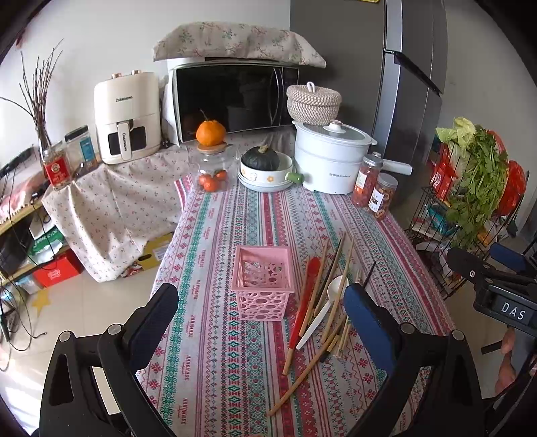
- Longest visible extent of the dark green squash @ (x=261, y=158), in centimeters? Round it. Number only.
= 10
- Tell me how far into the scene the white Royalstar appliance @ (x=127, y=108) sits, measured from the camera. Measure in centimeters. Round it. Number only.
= 45
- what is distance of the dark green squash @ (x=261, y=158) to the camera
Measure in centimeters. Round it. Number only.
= 54
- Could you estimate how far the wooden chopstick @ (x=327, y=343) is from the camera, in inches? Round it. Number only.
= 11
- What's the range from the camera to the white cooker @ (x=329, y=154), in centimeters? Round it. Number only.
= 50
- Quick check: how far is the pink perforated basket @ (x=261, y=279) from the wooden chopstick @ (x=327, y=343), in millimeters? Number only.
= 153
